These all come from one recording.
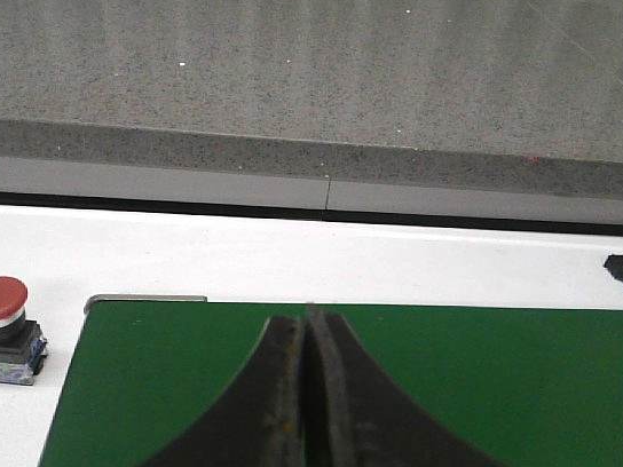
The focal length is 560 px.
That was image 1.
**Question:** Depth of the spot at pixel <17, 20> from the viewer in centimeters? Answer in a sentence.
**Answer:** The estimated depth of the spot at pixel <17, 20> from the camera is 69.4 cm.

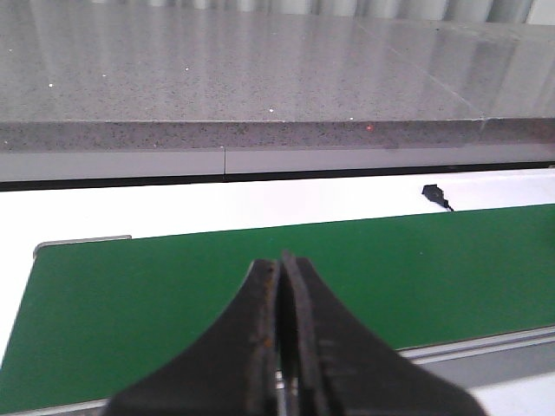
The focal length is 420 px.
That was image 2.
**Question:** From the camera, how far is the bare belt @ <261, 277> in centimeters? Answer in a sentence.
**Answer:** The camera sees the bare belt @ <261, 277> at a depth of 10.5 cm.

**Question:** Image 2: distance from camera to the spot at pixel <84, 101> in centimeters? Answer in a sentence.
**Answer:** Relative to the camera, the spot at pixel <84, 101> sits at a depth of 55.9 cm.

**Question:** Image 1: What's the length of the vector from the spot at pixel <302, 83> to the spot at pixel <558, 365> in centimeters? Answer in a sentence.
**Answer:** distance from the spot at pixel <302, 83> to the spot at pixel <558, 365> is roughly 39.7 cm

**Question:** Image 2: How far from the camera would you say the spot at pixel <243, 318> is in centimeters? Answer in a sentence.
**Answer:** The distance from the camera to the spot at pixel <243, 318> comes out to 8.5 cm.

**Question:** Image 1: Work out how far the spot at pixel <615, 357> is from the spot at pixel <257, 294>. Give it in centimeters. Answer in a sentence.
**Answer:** The Euclidean distance from the spot at pixel <615, 357> to the spot at pixel <257, 294> measures 27.5 cm.

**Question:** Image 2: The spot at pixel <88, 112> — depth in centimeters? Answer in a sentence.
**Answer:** The spot at pixel <88, 112> sits 53.6 cm from the camera.

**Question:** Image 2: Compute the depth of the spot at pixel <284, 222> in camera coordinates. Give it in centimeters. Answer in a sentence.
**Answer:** From where the picture was taken, the spot at pixel <284, 222> is about 53.7 cm away.

